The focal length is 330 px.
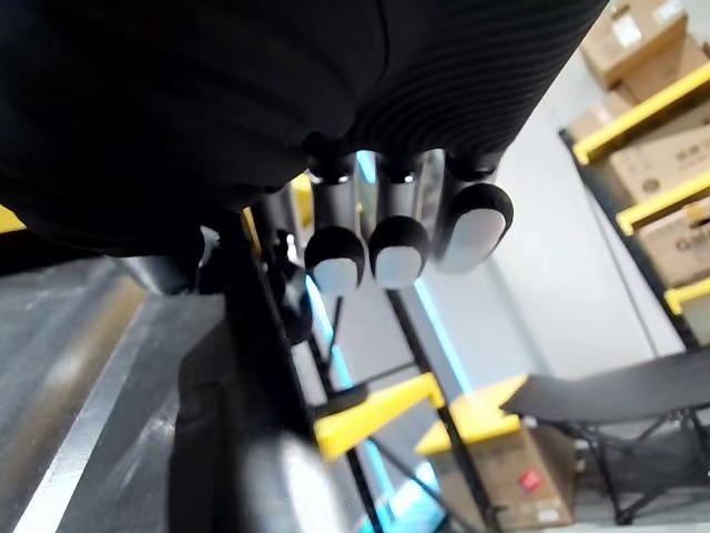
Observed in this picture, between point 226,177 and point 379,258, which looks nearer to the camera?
point 226,177

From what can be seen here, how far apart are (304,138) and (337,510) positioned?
73mm

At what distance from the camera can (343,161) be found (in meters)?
0.105

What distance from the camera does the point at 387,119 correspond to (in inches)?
3.11

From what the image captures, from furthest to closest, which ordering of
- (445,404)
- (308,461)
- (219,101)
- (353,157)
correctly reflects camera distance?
1. (445,404)
2. (353,157)
3. (308,461)
4. (219,101)

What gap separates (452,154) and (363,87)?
4.4 centimetres

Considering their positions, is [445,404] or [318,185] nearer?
[318,185]

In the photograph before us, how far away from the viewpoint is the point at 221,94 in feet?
0.158

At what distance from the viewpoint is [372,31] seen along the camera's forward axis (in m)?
0.053

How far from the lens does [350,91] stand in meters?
0.061

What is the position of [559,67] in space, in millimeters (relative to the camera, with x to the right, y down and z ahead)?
(41, -41, 65)

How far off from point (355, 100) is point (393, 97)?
12 mm

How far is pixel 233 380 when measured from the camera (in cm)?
7.9

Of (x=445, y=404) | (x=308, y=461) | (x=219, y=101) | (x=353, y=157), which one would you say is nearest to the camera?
(x=219, y=101)

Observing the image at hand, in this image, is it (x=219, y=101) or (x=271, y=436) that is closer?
(x=219, y=101)

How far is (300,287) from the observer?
120mm

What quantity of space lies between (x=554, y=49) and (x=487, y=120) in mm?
21

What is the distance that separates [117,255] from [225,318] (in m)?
0.028

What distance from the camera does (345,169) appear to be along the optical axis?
10.9 cm

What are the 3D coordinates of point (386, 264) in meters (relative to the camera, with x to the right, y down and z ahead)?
(0.014, -0.006, 0.121)

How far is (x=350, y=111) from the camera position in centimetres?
6.6

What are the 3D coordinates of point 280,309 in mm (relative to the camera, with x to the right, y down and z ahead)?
(-23, 9, 117)

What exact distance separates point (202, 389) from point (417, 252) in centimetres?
7.7
